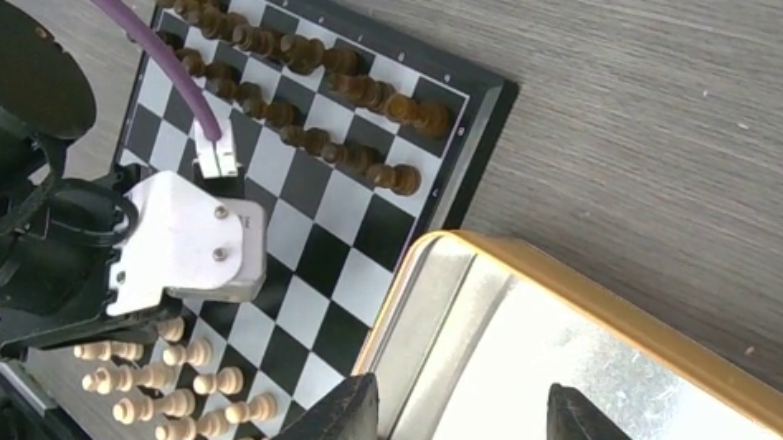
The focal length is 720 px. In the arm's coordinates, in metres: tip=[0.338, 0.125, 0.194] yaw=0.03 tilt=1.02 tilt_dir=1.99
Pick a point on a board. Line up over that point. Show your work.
Board: at (342, 227)
Where the gripper would land: (690, 365)
Offset right in the image ≈ -0.181 m
Offset up in the image ≈ 0.070 m
Image right, in the arm's axes = (cos(yaw), sin(yaw)) = (cos(0.03), sin(0.03)) = (1.000, 0.030)
Image up, in the arm's axes = (-sin(yaw), cos(yaw)) = (-0.030, 1.000)
Move = offset right × image right + offset up × image up = -0.181 × (1.000, 0.030) + 0.070 × (-0.030, 1.000) = (-0.183, 0.065) m
New position = tip + move = (0.338, 0.125) + (-0.183, 0.065) = (0.155, 0.190) m
Length of the move = √((-0.183)² + 0.065²) = 0.194 m
Lined up to begin with (within 0.02 m)? 0.194 ≥ 0.02, so no
